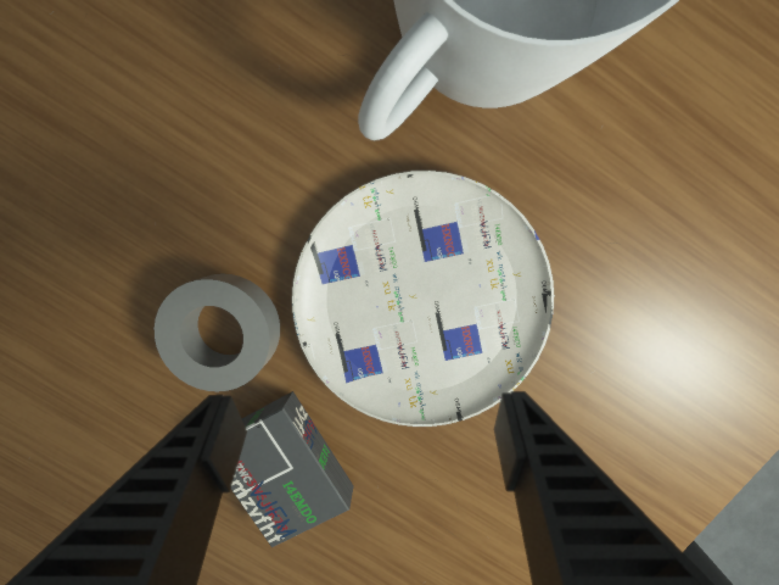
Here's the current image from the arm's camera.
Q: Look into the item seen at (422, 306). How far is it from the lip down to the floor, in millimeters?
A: 9
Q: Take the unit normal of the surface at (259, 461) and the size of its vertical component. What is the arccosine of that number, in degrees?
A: 0
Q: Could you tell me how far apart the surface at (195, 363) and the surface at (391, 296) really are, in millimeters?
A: 105
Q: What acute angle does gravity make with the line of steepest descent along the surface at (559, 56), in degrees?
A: 1
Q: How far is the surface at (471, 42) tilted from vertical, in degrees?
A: 1
